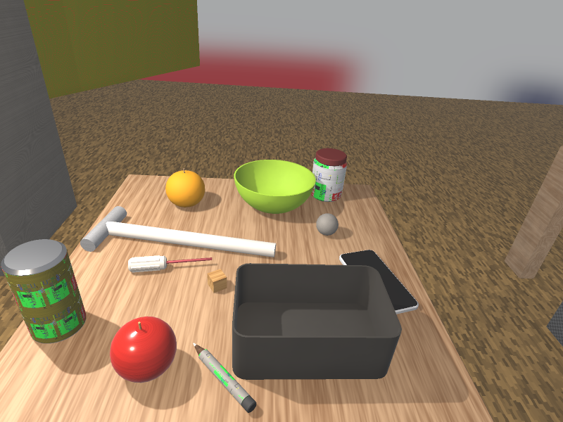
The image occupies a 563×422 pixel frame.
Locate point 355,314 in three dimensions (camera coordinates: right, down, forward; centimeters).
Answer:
(10.9, 15.2, 54.3)

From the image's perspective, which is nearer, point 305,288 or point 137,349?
point 137,349

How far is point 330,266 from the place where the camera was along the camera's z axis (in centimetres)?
52.0

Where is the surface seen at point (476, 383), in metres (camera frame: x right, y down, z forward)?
(0.696, 0.618, 1.315)

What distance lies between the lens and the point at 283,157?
292.4 centimetres

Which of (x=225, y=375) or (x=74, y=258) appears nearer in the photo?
(x=225, y=375)

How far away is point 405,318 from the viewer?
1.791ft

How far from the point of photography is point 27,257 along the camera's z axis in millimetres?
424

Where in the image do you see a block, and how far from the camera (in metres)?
[217, 280], 0.556 metres

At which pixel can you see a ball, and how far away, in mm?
(327, 224), 690 mm

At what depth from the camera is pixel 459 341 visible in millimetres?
1472

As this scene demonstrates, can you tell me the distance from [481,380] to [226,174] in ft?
6.271

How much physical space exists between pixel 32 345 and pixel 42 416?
0.347 ft

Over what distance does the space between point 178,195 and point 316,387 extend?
448 mm

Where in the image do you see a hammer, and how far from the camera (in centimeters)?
[170,236], 64.6 centimeters

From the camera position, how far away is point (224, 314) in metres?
0.529

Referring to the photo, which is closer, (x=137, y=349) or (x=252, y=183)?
(x=137, y=349)

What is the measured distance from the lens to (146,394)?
42.1 centimetres

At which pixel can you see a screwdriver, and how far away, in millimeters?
(155, 263), 586 millimeters

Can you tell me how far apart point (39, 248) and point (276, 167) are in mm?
513

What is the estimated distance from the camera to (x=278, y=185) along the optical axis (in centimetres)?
84.6
